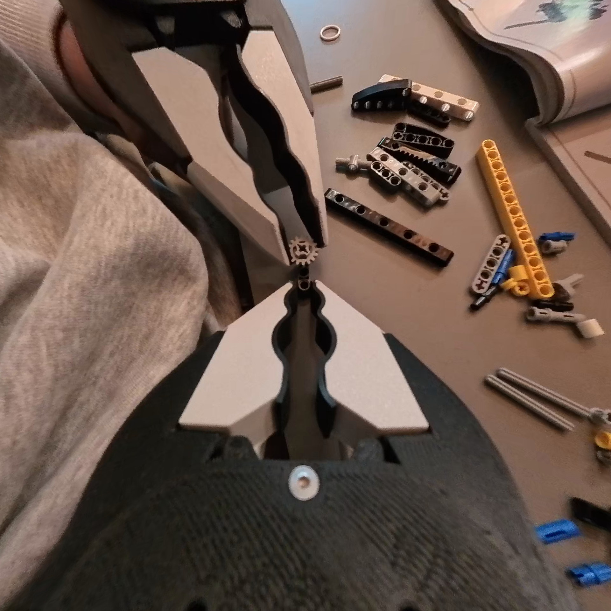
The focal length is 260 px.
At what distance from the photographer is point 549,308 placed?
0.135 m

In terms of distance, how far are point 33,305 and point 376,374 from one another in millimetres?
109

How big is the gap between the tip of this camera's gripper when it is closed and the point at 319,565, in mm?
125

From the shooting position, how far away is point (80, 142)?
111mm

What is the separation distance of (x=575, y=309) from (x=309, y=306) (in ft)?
0.467

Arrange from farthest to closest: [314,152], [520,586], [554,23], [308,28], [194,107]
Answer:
[308,28] → [554,23] → [314,152] → [194,107] → [520,586]

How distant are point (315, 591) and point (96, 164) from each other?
14.5 cm

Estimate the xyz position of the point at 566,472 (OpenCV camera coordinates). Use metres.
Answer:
(0.120, 0.077, 0.118)

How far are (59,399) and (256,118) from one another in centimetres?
14.7

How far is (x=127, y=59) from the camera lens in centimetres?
9.6

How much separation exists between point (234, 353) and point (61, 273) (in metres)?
0.061

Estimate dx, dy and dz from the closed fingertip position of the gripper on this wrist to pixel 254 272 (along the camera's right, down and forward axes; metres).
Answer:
(-0.033, -0.007, 0.011)

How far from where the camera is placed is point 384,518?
45 mm

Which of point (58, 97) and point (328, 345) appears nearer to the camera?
point (328, 345)

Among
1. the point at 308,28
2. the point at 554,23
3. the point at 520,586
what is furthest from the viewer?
the point at 308,28

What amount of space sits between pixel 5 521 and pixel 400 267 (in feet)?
0.639

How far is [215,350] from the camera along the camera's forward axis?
0.281 feet

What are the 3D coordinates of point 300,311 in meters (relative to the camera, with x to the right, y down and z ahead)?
(-0.003, 0.004, 0.154)

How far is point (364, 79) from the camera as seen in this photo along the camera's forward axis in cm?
19.5

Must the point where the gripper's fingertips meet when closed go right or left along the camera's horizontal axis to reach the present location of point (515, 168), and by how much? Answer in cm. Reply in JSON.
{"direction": "right", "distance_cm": 13.2}

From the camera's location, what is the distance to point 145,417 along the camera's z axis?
6.5 centimetres

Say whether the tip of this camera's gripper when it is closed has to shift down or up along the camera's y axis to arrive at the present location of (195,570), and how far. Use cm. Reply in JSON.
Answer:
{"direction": "down", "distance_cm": 5.5}

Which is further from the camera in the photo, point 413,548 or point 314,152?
point 314,152

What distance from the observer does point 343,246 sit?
0.162 m

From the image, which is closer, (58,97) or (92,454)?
(92,454)

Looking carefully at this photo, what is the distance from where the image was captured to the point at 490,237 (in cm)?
15.2

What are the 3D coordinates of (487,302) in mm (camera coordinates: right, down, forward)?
(99, -2, 139)
